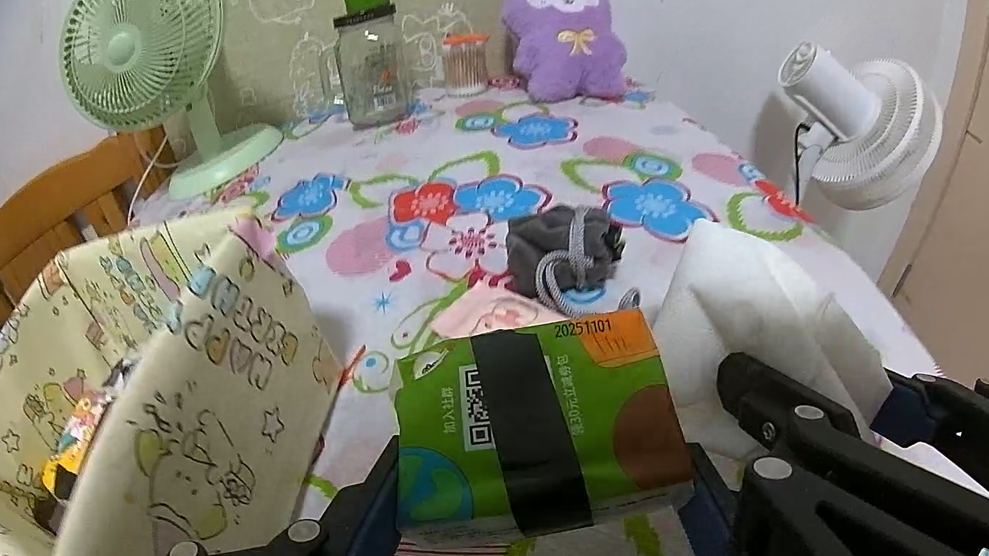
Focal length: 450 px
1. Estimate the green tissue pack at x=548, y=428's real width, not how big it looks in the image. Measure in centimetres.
6.8 cm
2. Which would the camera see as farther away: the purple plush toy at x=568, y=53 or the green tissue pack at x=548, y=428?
the purple plush toy
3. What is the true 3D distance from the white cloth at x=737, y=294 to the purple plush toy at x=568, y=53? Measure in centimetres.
43.6 cm
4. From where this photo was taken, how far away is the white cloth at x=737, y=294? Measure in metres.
0.123 m
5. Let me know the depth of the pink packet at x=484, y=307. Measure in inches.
8.7 in
